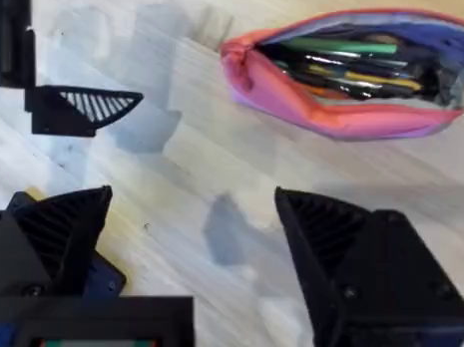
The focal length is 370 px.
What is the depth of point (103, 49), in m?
0.482
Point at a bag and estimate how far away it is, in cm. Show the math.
Pixel: (376, 118)
Edges: (356, 10), (363, 138)
Size in pixels = √((363 - 356)² + (138 - 10)²) = 128 px
Real size ≈ 11.0 cm
Depth = focal length × real size / size in pixels = 370 × 11.0 / 128 = 31.8 cm
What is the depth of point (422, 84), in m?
0.326
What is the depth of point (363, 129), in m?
0.318
